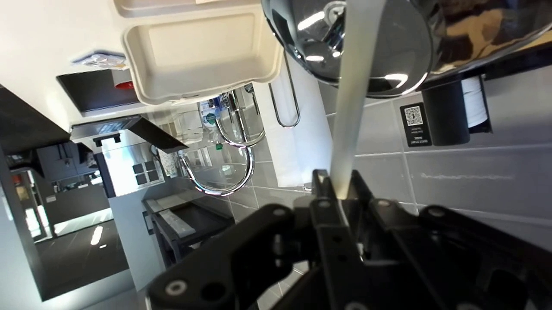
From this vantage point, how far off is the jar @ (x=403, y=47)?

194 mm.

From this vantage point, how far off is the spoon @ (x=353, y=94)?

134 mm.

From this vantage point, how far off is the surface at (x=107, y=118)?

1214 mm.

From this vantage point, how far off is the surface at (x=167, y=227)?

1970 mm.

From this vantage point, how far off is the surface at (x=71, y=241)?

6158 mm.

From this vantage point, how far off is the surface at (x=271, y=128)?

655 mm.

